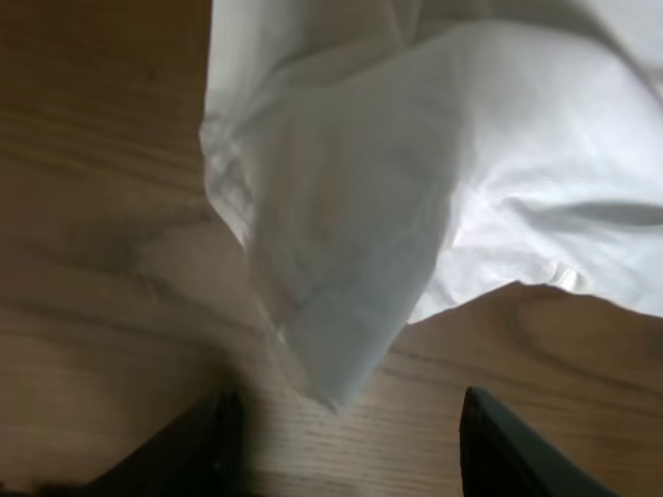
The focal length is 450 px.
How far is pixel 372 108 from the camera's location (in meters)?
0.199

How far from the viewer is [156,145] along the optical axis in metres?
0.204

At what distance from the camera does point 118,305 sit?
231 millimetres

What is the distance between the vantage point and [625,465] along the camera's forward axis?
0.274 metres

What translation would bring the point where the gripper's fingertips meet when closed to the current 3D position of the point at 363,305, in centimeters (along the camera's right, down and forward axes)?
(1.2, -0.9, 10.0)

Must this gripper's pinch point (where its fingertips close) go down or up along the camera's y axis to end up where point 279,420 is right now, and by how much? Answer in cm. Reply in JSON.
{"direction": "down", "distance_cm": 6.4}

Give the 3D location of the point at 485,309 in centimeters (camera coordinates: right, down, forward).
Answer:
(8.2, 3.3, 23.5)

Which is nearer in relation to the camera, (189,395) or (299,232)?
(299,232)

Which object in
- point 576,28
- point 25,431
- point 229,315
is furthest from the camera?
point 25,431

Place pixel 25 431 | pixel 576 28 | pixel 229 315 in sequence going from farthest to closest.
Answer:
pixel 25 431 > pixel 229 315 > pixel 576 28

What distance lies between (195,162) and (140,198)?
3.2 centimetres

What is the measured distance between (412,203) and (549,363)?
0.427 ft

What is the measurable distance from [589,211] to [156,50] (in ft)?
0.701

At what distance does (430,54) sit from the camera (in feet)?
0.632

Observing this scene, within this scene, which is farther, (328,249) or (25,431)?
(25,431)

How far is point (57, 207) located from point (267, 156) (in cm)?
10.3

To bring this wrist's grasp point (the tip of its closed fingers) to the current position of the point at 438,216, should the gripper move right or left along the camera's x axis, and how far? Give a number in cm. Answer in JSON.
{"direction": "right", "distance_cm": 4.7}

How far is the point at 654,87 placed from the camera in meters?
0.198

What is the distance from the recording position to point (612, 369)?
25.0 centimetres

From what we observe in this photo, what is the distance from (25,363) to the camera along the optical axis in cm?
24.2

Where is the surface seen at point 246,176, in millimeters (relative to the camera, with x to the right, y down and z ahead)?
(-38, -33, 206)

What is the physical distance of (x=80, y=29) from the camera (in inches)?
7.40

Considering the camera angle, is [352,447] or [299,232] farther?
[352,447]

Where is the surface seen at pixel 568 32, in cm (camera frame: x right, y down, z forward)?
(10.3, -9.4, 19.0)

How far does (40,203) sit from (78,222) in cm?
1.8

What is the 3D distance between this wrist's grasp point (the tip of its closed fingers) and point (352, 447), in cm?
19.0

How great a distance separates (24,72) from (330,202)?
14.2 centimetres
